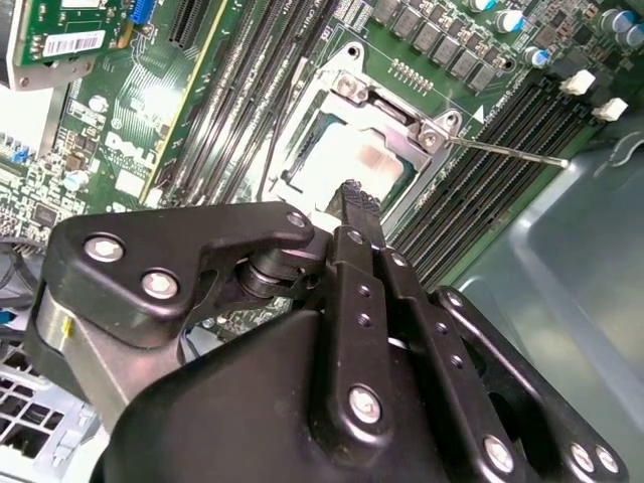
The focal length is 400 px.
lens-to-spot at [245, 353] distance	70 mm
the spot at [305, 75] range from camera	180 mm
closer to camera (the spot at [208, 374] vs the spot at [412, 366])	the spot at [208, 374]
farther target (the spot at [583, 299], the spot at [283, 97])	the spot at [283, 97]
